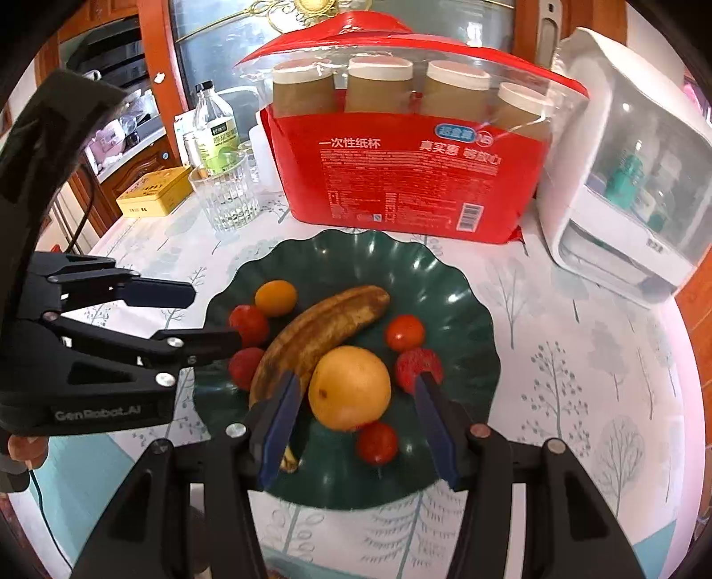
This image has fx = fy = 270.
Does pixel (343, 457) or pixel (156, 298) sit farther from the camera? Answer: Pixel (343, 457)
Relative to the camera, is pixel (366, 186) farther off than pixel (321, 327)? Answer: Yes
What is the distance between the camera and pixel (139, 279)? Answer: 12.8 cm
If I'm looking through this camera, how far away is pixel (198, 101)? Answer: 28.7 cm
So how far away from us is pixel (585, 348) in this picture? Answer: 20.4 cm
